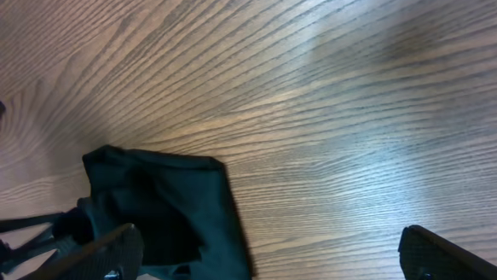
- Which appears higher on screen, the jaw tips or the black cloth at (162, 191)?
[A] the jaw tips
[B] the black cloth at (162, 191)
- B
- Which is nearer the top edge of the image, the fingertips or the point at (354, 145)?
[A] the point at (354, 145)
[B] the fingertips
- A
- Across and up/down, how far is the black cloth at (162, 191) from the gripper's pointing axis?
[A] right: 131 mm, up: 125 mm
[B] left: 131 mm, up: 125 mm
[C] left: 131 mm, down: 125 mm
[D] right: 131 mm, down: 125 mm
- C
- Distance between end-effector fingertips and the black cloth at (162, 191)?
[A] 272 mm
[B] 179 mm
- A
